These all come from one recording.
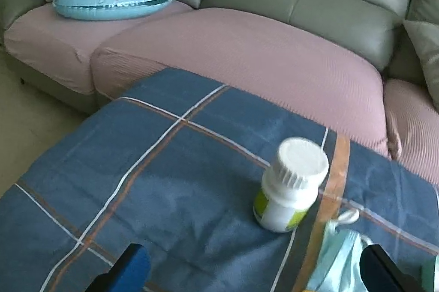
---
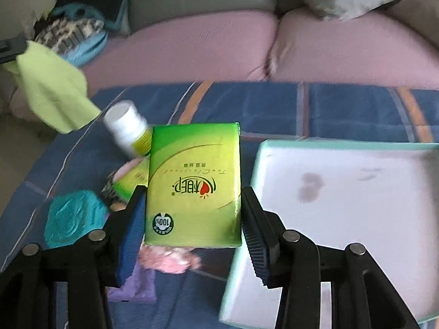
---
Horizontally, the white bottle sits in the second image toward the left.
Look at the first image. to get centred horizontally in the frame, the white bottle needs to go left.
